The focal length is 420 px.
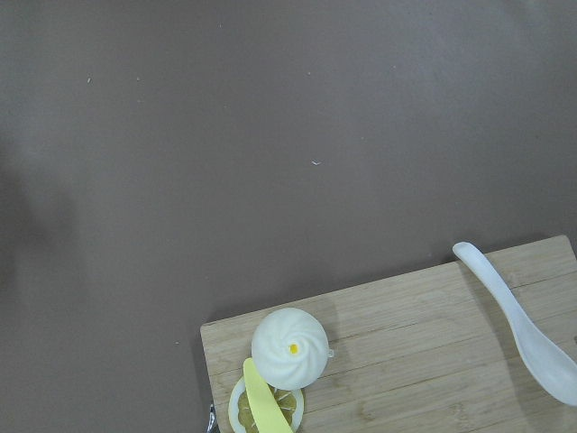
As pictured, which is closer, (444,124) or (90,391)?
(90,391)

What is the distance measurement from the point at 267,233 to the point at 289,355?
0.117m

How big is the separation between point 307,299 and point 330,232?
67 mm

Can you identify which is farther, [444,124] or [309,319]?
[444,124]

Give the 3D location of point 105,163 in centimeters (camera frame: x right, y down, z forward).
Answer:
(-16.9, -5.1, 38.5)

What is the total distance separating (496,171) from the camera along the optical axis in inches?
15.72

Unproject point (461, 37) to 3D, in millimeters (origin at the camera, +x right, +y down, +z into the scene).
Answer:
(178, -188, 433)

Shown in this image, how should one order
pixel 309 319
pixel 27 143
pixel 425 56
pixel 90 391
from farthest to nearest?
pixel 425 56, pixel 27 143, pixel 90 391, pixel 309 319

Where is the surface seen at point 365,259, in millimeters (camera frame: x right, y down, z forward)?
(68, 36, 374)

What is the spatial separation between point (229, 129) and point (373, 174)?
14.3cm

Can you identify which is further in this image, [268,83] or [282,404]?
[268,83]

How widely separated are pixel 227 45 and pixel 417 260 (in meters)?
0.278

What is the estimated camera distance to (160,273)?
0.364m

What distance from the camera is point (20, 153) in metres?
0.384

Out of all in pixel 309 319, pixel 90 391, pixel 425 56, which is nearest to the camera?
pixel 309 319

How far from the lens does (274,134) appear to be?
1.309 feet

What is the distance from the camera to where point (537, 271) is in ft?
1.187

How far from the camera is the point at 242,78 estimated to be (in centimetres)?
41.1

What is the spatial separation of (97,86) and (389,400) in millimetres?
385

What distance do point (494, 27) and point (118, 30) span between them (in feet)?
1.267

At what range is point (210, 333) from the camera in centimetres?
33.9

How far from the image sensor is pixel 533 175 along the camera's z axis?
0.400 m

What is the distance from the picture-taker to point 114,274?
362mm
